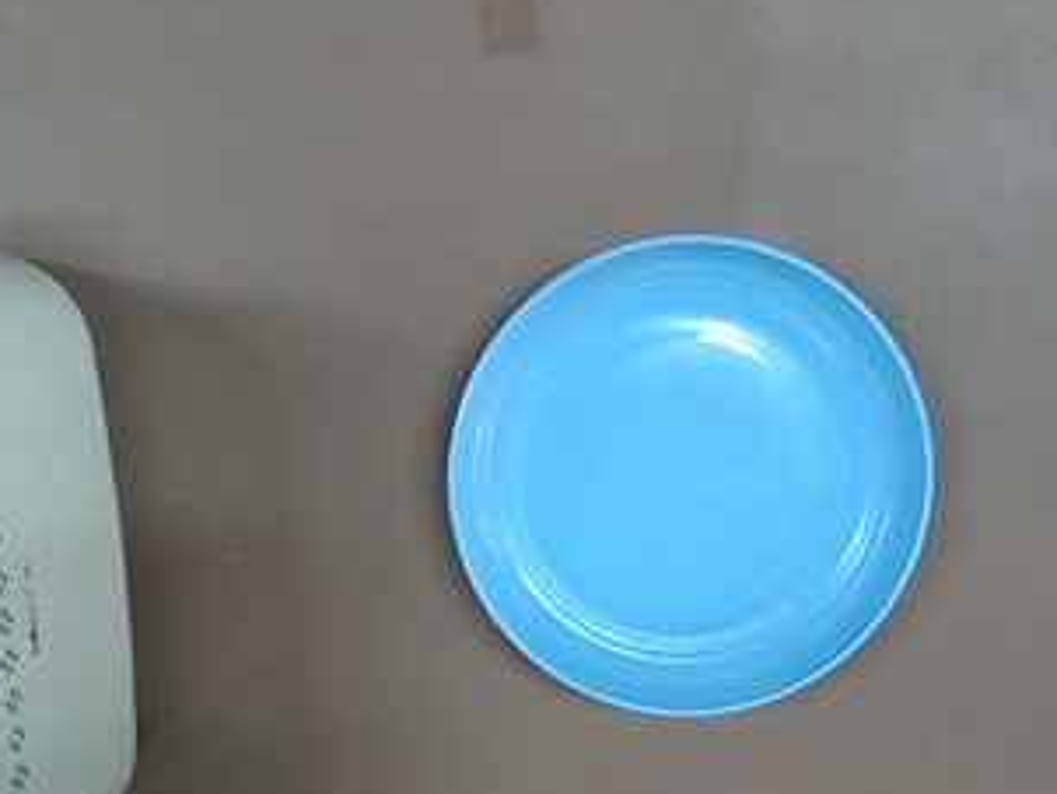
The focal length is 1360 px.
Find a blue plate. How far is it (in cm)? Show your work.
Pixel: (694, 435)
Edges: (449, 475), (932, 475)
Apparent size = 932 − 449 = 483 px
Actual size ≈ 19.9 cm
Distance = focal length × actual size ÷ apparent size = 1360 × 19.9 ÷ 483 = 56.0 cm
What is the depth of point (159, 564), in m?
0.583
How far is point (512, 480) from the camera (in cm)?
56.9
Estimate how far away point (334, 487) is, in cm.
57.8
